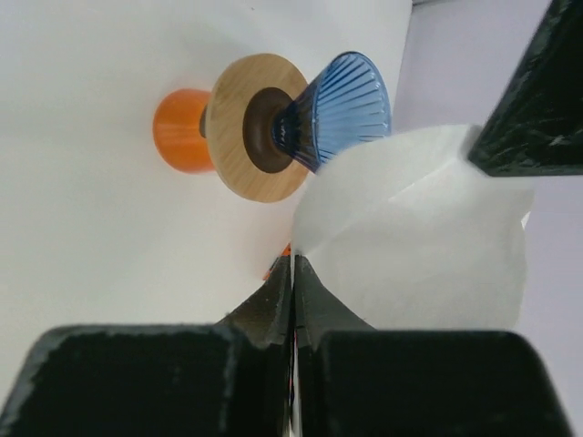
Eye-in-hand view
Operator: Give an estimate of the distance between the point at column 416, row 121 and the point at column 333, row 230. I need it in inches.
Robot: 25.8 inches
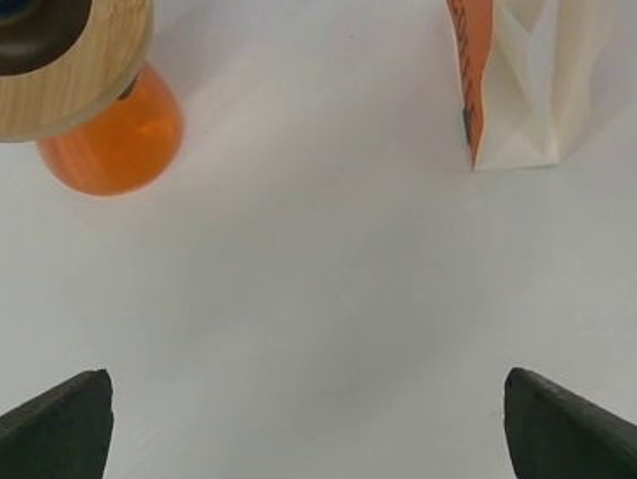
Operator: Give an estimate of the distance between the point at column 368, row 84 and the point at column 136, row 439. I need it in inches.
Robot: 10.3 inches
